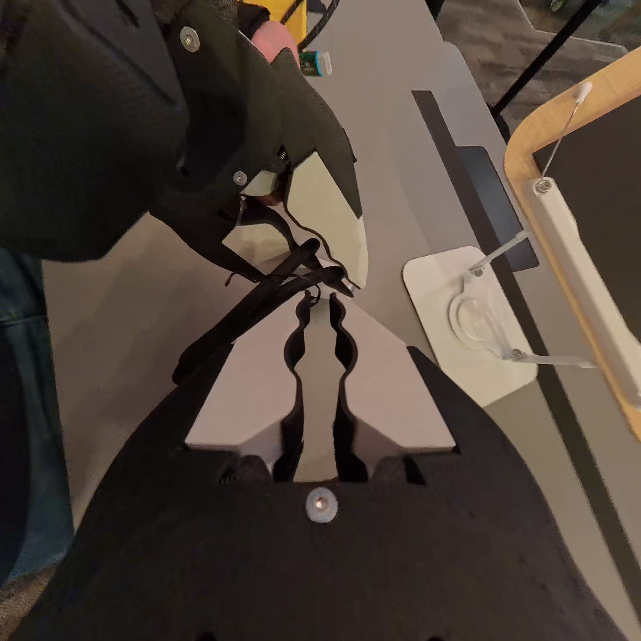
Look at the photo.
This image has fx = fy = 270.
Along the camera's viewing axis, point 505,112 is 1.811 m out.
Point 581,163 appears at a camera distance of 0.231 m.
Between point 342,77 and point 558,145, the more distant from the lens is point 342,77.
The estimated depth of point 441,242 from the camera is 0.427 m.
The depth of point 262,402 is 0.074 m.
